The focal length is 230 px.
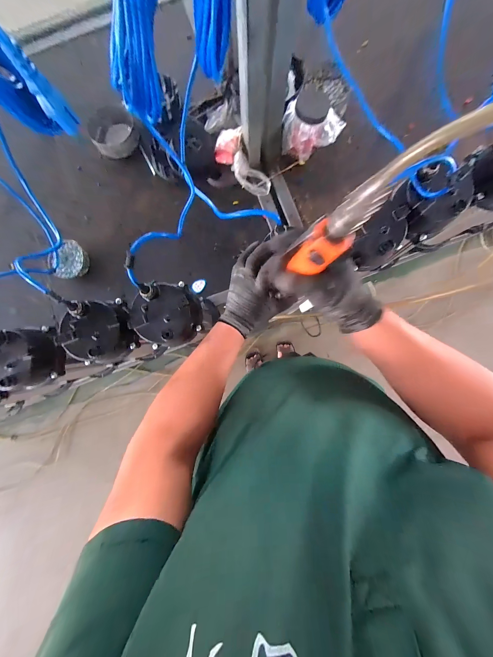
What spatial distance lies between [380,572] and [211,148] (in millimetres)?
851

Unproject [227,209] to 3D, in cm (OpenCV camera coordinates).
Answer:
(-5.8, -37.1, 72.1)

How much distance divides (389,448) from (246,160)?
2.353 ft

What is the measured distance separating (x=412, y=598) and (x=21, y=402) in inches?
35.16

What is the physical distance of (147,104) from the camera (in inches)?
15.03

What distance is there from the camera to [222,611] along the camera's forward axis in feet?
0.488

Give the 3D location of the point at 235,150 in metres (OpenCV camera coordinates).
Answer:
(-0.029, -0.481, 0.623)

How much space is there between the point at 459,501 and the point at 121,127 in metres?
1.056

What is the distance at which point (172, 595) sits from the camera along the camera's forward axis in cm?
15.7

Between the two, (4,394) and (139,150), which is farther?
(139,150)

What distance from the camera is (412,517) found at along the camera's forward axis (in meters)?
0.182

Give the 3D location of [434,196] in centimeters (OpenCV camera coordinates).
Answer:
(32.4, -22.7, 39.8)

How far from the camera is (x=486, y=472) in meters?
0.266

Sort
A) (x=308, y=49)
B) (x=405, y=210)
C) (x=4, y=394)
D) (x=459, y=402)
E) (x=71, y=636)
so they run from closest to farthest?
1. (x=71, y=636)
2. (x=459, y=402)
3. (x=405, y=210)
4. (x=4, y=394)
5. (x=308, y=49)

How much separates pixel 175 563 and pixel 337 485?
14.2cm

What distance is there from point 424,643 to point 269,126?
0.789 m

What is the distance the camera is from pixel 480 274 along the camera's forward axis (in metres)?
1.460

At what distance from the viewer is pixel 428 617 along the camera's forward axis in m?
0.128

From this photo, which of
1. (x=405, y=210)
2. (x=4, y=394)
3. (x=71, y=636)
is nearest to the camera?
(x=71, y=636)

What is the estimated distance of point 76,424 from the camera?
1.405 meters

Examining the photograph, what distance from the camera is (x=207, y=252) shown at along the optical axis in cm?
71.3

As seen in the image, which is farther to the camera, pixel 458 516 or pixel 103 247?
pixel 103 247

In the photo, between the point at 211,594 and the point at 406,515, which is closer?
the point at 211,594
